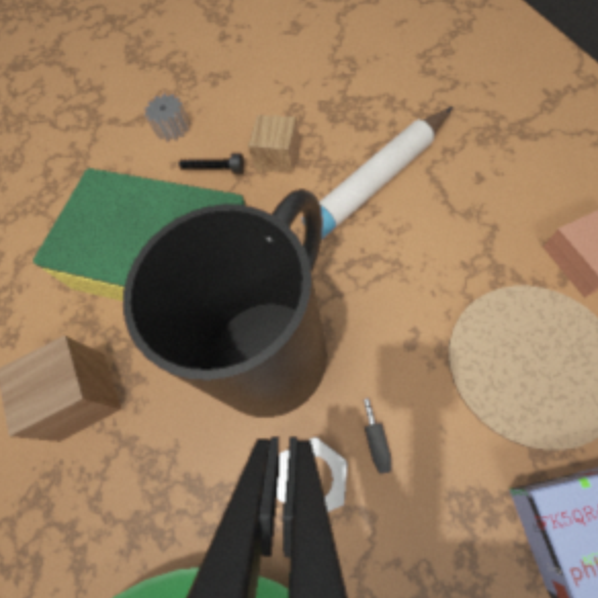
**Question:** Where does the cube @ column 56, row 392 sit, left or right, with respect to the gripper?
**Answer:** left

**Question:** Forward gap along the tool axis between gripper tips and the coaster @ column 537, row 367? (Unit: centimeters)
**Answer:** 10.1 cm

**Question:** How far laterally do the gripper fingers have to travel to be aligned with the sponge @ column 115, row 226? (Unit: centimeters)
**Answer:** left by 11.0 cm

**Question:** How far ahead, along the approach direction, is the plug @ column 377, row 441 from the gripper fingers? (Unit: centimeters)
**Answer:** 7.3 cm

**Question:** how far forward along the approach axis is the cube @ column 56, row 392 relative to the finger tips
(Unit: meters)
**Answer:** 0.078 m

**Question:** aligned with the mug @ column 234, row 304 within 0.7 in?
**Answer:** no

